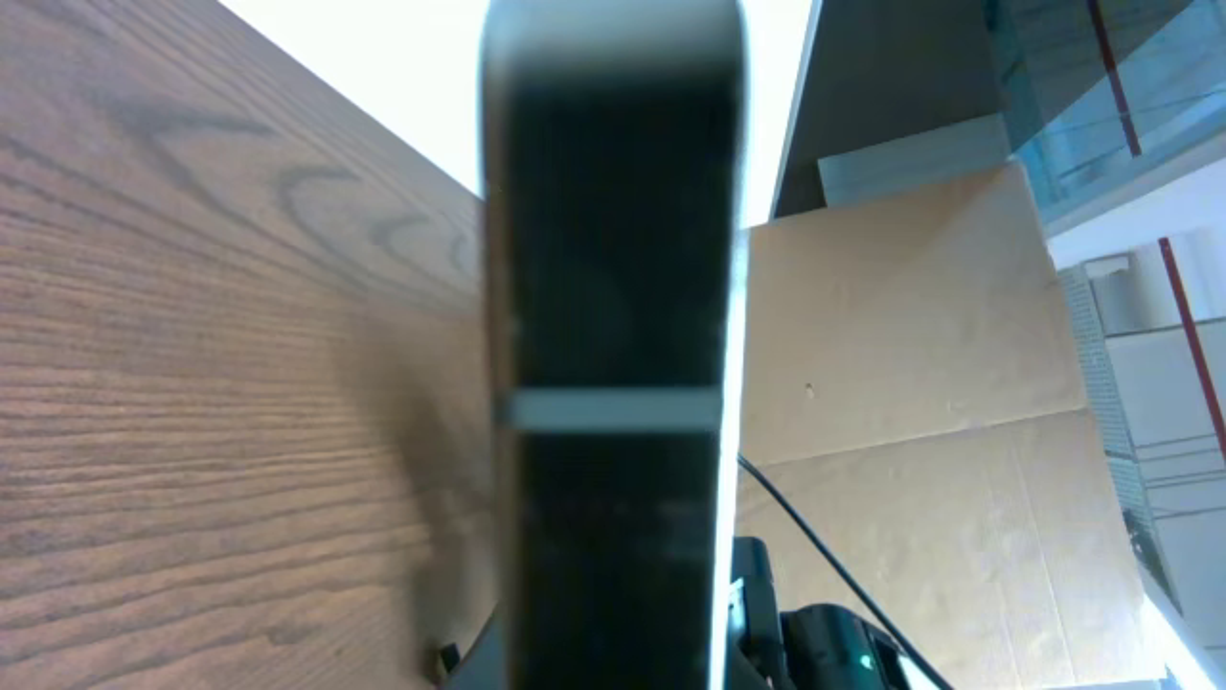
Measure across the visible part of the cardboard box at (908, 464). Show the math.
Real size ≈ 47.9 cm
Endpoints: (790, 497), (1091, 415)
Apparent size = √((1091 - 790)² + (497 - 415)²) = 312 px
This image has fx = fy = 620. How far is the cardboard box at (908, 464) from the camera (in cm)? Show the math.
Distance from the camera = focal length · real size / apparent size = 620 · 47.9 / 312 = 95.2 cm
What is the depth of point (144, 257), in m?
0.269
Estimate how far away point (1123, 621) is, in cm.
92.2
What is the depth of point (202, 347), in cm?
29.0
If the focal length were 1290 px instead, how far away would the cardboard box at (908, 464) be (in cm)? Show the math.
Distance from the camera = focal length · real size / apparent size = 1290 · 47.9 / 312 = 198.0 cm
